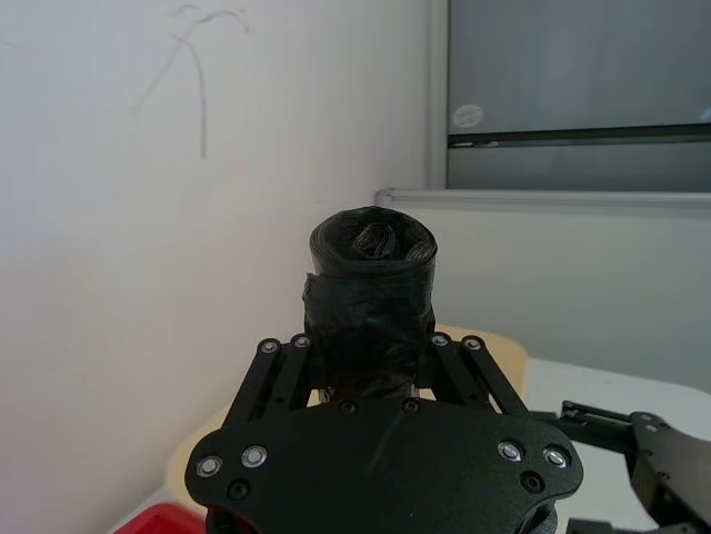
Operator: distance camera the point at (x=452, y=245)
No need to be exact.
Robot: 31 inches
Operator: Using depth, how far is the garbage bag at (x=371, y=277) from the point at (x=94, y=128)? No need to be exact.
Robot: 12 inches
Operator: Estimate the distance between the camera and the point at (x=257, y=238). No need to be exact.
Robot: 21 inches
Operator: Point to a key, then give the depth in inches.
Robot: not in view
